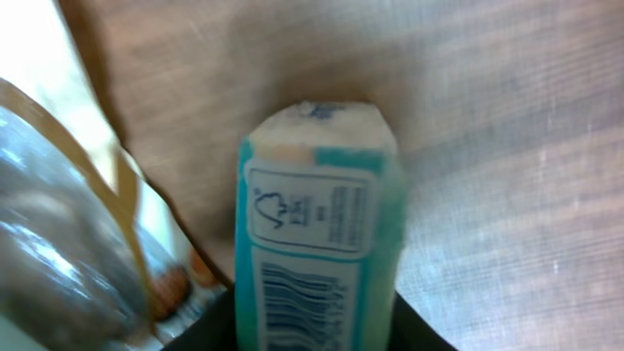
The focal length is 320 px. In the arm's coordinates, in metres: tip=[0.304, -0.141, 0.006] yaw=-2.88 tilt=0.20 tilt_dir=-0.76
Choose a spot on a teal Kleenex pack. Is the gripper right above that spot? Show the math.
Teal Kleenex pack: at (324, 188)
Where the gripper would land: (314, 264)
Offset right in the image ≈ 0.006 m
Offset up in the image ≈ 0.042 m
Image right, in the arm's axes = (cos(yaw), sin(yaw)) = (cos(-2.88), sin(-2.88)) = (-0.966, -0.259)
Image up, in the arm's axes = (-sin(yaw), cos(yaw)) = (0.259, -0.966)
Move = offset right × image right + offset up × image up = 0.006 × (-0.966, -0.259) + 0.042 × (0.259, -0.966) = (0.005, -0.042) m
Target = tip + move = (0.304, -0.141) + (0.005, -0.042) = (0.309, -0.183) m
Distance to move = √(0.005² + (-0.042)²) = 0.042 m
Lined up (within 0.02 m)? 0.042 ≥ 0.02, so no
